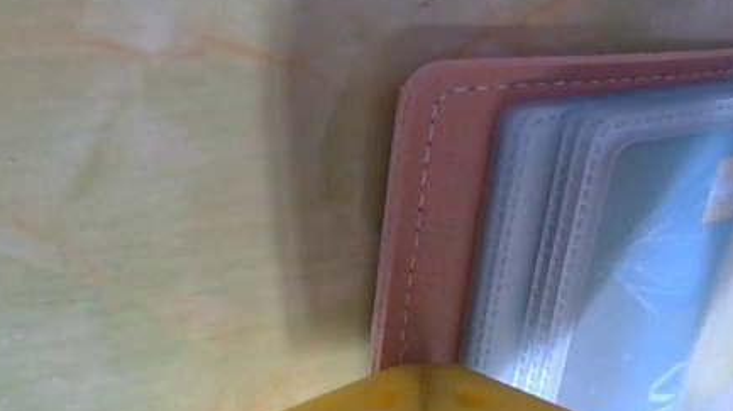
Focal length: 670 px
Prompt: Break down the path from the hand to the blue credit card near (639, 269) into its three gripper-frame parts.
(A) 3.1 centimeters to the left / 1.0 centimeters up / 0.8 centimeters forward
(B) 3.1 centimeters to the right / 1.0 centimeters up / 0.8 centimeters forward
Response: (B) 3.1 centimeters to the right / 1.0 centimeters up / 0.8 centimeters forward

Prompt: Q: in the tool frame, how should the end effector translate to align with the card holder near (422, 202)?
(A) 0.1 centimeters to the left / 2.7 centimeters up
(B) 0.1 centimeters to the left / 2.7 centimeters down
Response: (A) 0.1 centimeters to the left / 2.7 centimeters up

